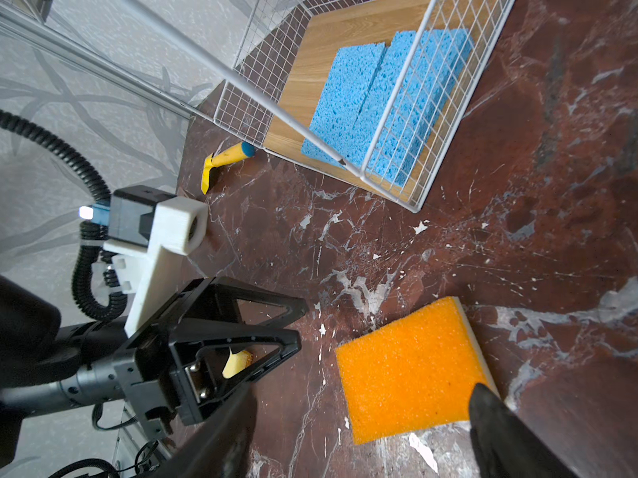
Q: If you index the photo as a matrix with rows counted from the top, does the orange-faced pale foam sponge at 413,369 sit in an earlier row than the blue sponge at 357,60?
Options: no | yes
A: no
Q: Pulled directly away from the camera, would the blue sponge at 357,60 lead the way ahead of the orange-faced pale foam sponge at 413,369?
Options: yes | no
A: yes
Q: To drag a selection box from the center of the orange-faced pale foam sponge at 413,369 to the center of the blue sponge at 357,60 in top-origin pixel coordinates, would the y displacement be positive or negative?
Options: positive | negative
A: negative
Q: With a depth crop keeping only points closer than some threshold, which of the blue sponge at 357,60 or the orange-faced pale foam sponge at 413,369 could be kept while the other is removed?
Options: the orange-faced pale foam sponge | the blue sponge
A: the orange-faced pale foam sponge
